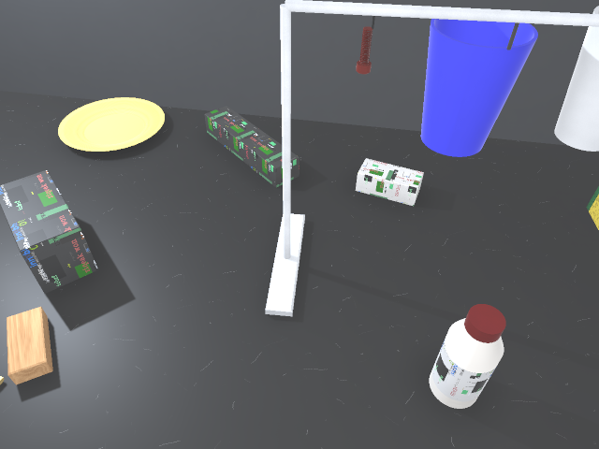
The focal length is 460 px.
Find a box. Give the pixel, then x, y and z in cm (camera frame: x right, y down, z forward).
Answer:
[388, 181], at (12.5, -5.9, 64.4)

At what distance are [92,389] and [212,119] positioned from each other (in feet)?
1.478

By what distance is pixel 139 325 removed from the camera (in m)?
0.505

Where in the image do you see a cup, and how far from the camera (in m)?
(469, 80), 0.395 m

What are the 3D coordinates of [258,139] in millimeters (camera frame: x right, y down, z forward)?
(-62, -130, 707)

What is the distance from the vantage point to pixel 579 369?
47.4cm

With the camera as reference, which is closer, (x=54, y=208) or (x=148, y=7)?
(x=54, y=208)

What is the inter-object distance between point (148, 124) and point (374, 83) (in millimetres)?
422

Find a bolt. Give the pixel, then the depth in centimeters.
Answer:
(364, 62), 38.5 centimeters

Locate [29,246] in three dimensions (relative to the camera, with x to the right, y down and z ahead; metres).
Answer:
(-0.285, 0.023, 0.488)

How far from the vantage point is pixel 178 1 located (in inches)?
32.70

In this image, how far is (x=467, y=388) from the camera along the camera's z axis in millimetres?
415

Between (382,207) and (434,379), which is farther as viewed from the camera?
(382,207)

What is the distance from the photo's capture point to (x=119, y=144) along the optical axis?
738 millimetres

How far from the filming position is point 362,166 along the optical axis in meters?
0.666

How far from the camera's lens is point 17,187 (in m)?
0.559

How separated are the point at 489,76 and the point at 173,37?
0.673m

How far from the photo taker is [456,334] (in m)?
0.399

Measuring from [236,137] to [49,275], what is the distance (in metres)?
0.326

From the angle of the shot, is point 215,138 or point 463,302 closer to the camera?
point 463,302

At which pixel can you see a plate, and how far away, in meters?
(110, 124), 0.792 meters
